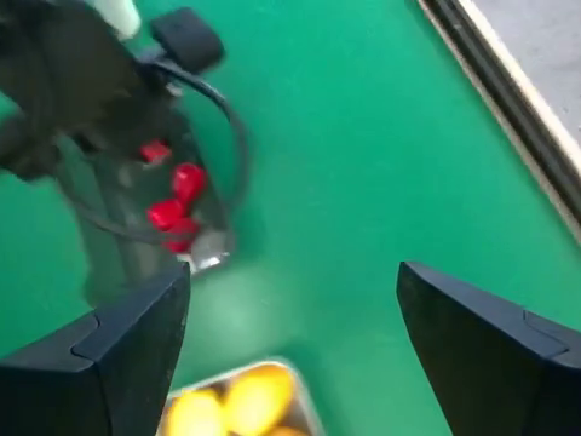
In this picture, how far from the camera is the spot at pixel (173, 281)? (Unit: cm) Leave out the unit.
8.9
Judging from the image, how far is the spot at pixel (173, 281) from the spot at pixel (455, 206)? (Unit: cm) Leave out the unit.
35.4
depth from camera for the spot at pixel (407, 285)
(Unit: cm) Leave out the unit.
10.5
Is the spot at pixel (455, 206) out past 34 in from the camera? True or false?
false
